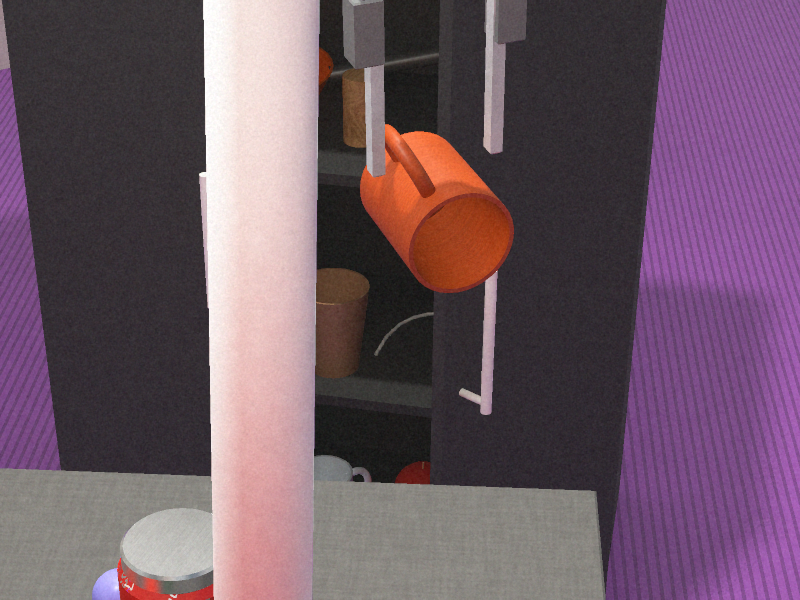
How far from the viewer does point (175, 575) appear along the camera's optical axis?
3.323ft

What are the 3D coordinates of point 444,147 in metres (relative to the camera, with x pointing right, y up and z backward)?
(0.028, 0.097, -1.012)

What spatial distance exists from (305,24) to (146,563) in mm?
554

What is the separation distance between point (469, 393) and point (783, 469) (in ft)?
3.172

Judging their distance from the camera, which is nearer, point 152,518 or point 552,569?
point 152,518

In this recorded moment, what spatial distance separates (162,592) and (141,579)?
0.016 m

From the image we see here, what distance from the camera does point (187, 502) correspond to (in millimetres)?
1277

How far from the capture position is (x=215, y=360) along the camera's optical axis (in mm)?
607

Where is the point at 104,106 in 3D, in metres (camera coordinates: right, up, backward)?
(-0.320, 0.210, -1.719)

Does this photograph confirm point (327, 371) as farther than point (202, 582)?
Yes

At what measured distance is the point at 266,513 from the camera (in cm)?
62.4

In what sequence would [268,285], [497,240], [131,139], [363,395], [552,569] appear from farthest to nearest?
[363,395], [131,139], [552,569], [497,240], [268,285]

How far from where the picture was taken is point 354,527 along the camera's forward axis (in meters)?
1.251

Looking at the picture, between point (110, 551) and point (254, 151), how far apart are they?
2.378 ft

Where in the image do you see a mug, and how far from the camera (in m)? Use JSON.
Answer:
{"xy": [452, 231], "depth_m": 1.038}

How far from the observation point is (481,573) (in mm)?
1205

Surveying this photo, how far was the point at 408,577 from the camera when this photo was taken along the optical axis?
1.200m

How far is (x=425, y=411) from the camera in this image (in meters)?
1.925
